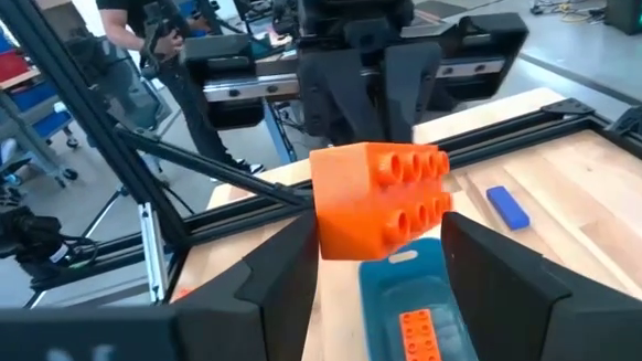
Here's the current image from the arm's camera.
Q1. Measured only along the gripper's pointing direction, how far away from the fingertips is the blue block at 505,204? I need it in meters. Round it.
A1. 0.33 meters

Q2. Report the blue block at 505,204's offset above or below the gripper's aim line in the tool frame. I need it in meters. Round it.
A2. 0.16 meters down

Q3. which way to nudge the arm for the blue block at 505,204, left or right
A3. right

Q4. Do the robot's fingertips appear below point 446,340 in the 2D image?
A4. no

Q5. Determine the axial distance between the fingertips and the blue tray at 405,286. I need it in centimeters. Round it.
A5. 25 centimeters

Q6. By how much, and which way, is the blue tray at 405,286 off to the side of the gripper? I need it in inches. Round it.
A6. 2 inches right

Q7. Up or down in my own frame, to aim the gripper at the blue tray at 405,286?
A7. down

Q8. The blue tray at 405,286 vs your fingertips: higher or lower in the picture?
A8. lower

